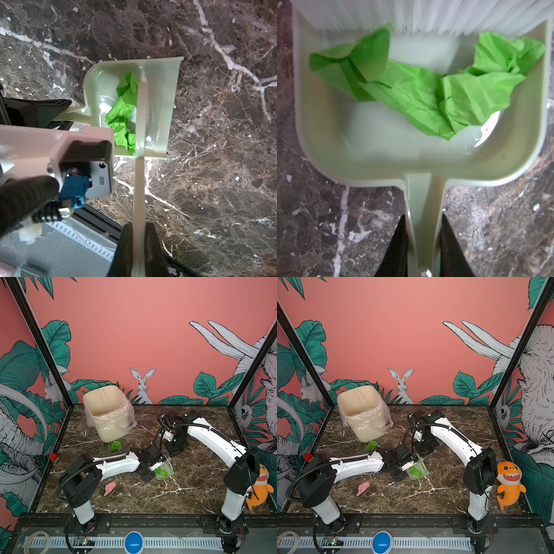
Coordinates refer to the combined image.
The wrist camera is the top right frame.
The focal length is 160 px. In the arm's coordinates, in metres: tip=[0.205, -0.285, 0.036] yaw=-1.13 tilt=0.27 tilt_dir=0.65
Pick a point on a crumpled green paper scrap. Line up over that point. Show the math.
Crumpled green paper scrap: at (422, 96)
Spot straight below the gripper: (422, 224)
Offset right in the picture: about 0.000 m
Offset up in the picture: about 0.071 m
Picture right, in the arm's axes = (cos(yaw), sin(yaw)) = (cos(-1.13), sin(-1.13)) = (0.427, -0.904)
Picture up, in the arm's axes = (-sin(yaw), cos(yaw)) = (0.904, 0.427)
Move = offset right * picture right + offset up * picture up = 0.000 * (0.427, -0.904) + 0.071 * (0.904, 0.427) = (0.064, 0.030) m
Goal = tip + move = (0.205, -0.285) + (0.064, 0.030) = (0.269, -0.255) m
Distance to move = sqrt(0.064^2 + 0.030^2) = 0.071 m
Already lined up (within 0.02 m)? 0.071 >= 0.02, so no
